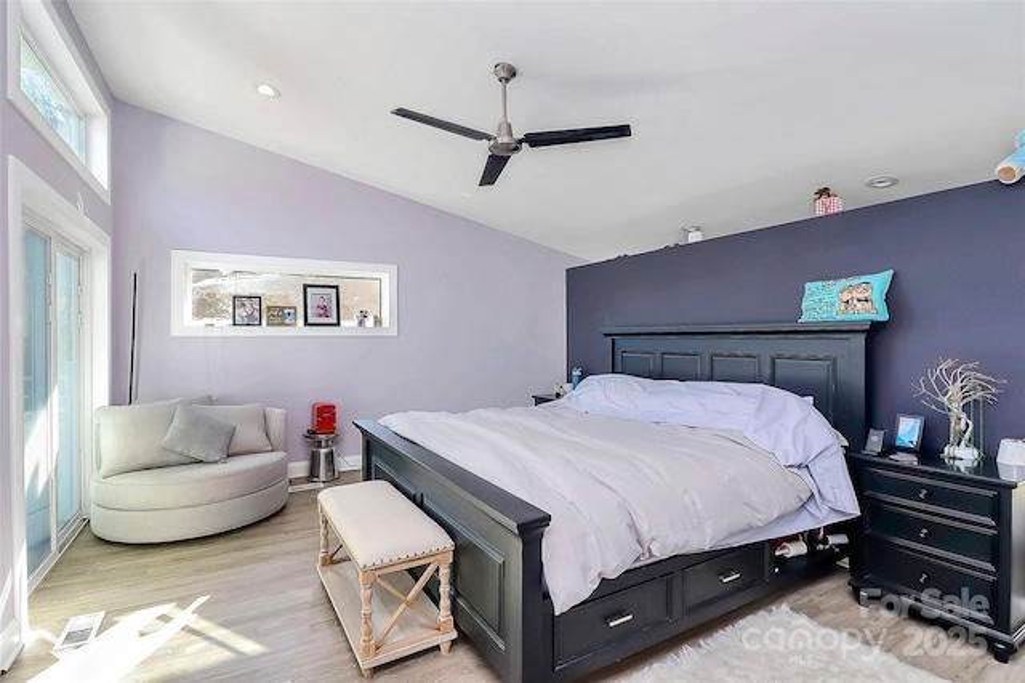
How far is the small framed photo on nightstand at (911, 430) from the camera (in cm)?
267.0
